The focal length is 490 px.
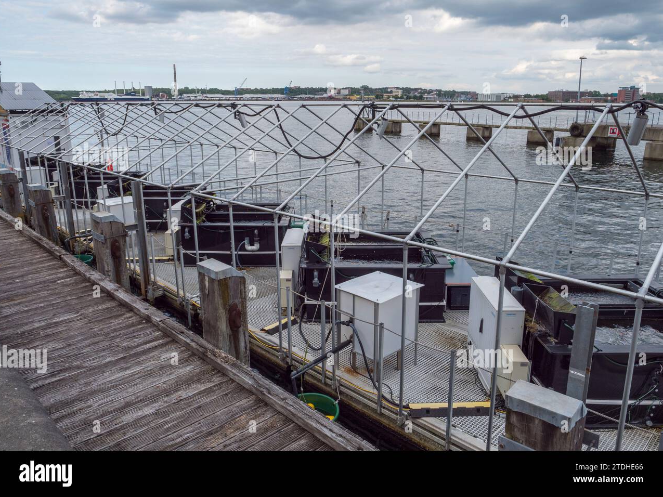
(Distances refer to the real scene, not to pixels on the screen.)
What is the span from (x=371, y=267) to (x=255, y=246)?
5.23 m

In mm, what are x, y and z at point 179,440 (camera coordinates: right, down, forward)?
(-1582, 1995, 5089)

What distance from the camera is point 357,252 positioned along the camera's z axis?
13219mm

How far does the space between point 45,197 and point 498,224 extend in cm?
2408

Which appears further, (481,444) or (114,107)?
(114,107)

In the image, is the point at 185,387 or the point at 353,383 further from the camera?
the point at 353,383

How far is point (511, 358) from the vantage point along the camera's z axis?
8299mm

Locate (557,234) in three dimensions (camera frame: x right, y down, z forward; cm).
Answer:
(1305, -80, 2837)

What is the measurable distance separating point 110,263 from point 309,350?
14.9 feet

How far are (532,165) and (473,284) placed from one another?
160 ft

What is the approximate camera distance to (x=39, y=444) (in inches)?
168

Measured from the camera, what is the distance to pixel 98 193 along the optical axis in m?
19.5

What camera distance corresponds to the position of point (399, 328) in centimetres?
948

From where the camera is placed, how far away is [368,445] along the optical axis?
4770mm

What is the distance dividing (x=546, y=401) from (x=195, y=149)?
181 feet

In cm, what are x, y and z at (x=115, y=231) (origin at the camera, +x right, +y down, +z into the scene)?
(-448, -35, 1016)

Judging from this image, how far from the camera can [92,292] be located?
935 cm

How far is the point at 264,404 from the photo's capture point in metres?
5.69

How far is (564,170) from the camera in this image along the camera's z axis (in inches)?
323
